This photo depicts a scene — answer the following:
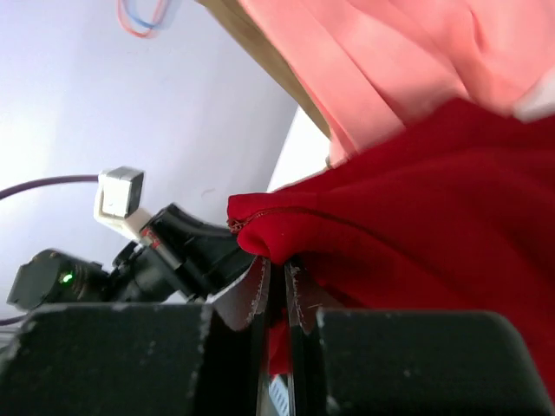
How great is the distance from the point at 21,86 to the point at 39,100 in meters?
0.03

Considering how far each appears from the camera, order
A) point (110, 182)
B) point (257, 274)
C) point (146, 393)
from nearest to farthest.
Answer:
1. point (146, 393)
2. point (257, 274)
3. point (110, 182)

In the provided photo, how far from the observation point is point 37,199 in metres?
0.71

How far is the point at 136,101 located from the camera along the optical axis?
2.330 feet

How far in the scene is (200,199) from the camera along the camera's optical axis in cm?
83.9

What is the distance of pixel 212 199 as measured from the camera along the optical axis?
850 millimetres

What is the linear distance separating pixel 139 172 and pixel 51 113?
0.44 meters

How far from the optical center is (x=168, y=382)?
0.113 ft

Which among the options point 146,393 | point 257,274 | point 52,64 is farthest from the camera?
point 52,64

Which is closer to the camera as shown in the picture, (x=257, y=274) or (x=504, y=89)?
(x=257, y=274)

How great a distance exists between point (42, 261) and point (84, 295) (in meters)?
0.05

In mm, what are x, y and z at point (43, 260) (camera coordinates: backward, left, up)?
(-302, 201, -52)

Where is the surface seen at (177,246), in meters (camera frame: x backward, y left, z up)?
(-0.339, 0.096, -0.044)

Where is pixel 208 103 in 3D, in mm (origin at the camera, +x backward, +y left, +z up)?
(-769, 147, 216)

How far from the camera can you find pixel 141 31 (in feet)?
2.21

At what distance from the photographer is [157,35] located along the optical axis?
68.7 cm

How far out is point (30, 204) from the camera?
70.6cm

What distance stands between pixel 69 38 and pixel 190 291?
557 millimetres

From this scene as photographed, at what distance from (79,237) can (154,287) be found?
0.52m

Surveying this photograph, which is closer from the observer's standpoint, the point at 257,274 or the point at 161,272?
the point at 257,274

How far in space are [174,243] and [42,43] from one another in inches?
20.56

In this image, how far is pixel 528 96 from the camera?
33.0cm

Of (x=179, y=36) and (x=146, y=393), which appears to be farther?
(x=179, y=36)
